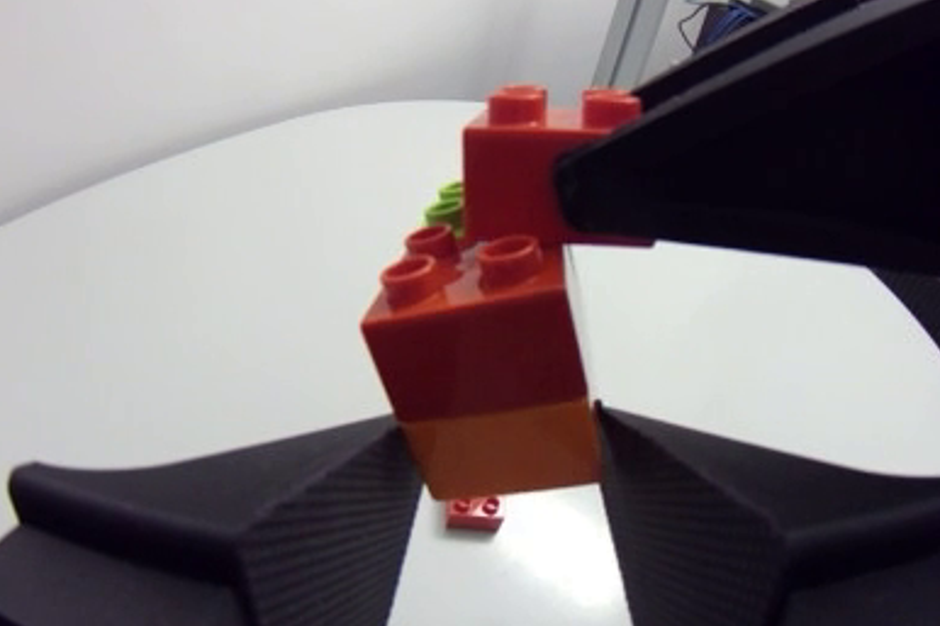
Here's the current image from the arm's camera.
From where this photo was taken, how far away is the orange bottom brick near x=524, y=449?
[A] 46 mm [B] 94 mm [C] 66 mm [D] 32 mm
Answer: [B]
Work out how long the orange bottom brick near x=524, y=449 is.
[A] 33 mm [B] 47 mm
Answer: [A]
